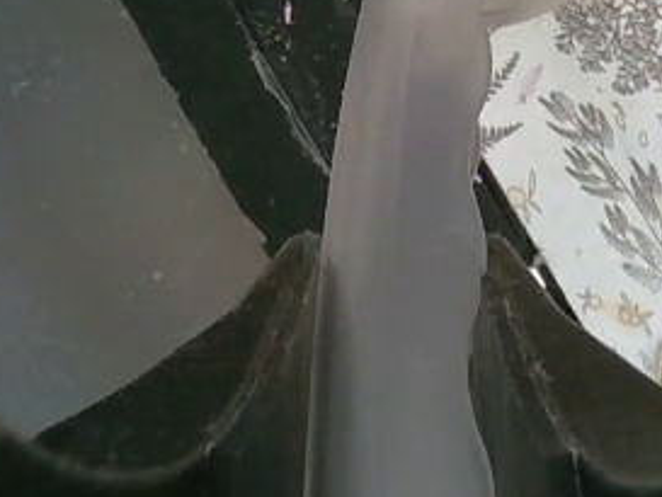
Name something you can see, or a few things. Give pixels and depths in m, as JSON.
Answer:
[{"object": "translucent plastic scoop", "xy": [415, 73], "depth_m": 0.141}]

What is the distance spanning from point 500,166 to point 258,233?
5.21 inches

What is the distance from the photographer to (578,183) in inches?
14.40

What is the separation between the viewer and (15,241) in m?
0.558

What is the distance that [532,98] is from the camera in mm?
363

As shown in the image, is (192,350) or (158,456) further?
(192,350)

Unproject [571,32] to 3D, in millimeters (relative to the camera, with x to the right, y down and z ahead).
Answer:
(90, -81, 346)

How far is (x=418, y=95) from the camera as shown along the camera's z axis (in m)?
0.140

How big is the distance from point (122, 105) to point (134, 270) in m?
0.089

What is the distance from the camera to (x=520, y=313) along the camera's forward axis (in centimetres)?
10.6

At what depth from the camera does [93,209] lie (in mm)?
515

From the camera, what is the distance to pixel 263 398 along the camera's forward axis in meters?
0.086

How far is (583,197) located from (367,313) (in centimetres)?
26.1

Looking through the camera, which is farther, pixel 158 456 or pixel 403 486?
pixel 403 486

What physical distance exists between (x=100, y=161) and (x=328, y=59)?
153mm

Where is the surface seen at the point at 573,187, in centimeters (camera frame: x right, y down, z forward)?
(9.5, -2.4, 36.7)

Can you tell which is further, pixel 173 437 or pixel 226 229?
pixel 226 229

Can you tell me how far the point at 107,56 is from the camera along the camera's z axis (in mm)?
475
